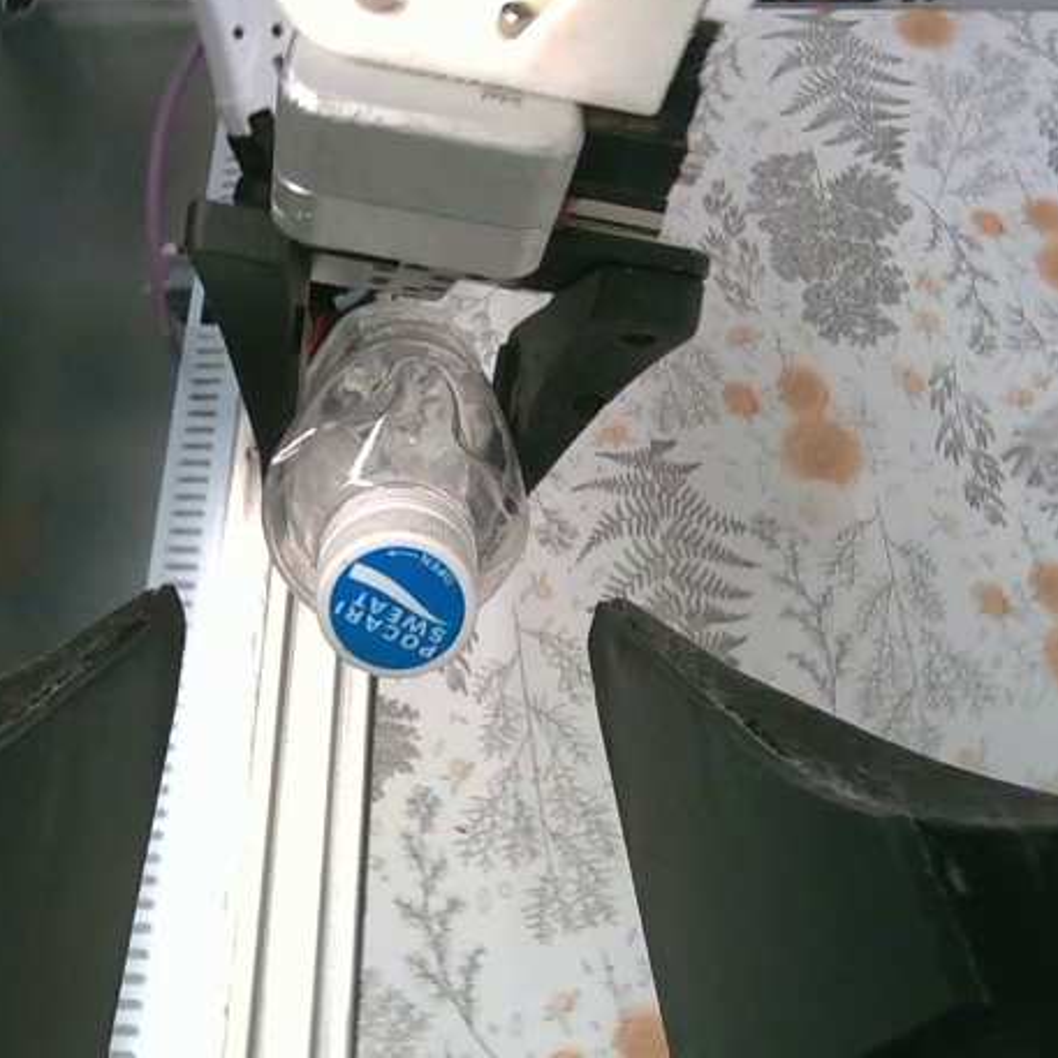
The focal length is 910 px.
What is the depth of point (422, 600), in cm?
16.1
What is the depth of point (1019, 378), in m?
0.549
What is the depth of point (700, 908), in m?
0.095
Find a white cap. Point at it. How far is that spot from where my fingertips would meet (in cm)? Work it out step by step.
Where the fingertips would meet: pixel (385, 616), depth: about 14.9 cm
White cap: pixel (399, 549), depth: about 15.8 cm
Ahead = object depth - fingertip depth = 15.8 - 14.9 = 0.9 cm
Right of the fingertips: about 0.2 cm
Down from the fingertips: about -1.0 cm
Straight-line distance = sqrt(ahead^2 + right^2 + down^2) = sqrt(0.9^2 + 0.2^2 + (-1.0)^2) = 1.4 cm
